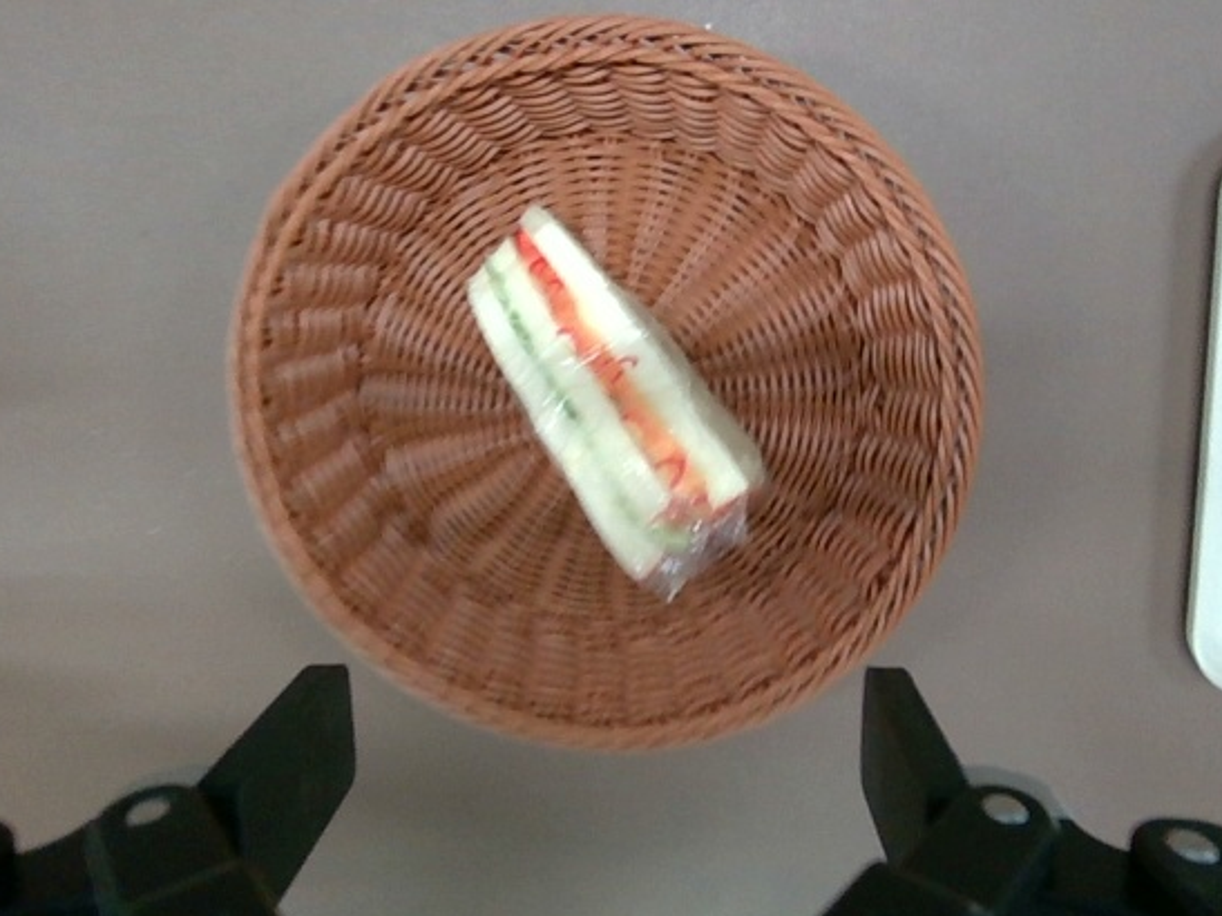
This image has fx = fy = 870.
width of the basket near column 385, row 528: 28.6 centimeters
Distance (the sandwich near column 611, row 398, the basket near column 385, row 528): 15.6 centimeters
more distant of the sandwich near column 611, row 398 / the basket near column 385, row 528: the basket
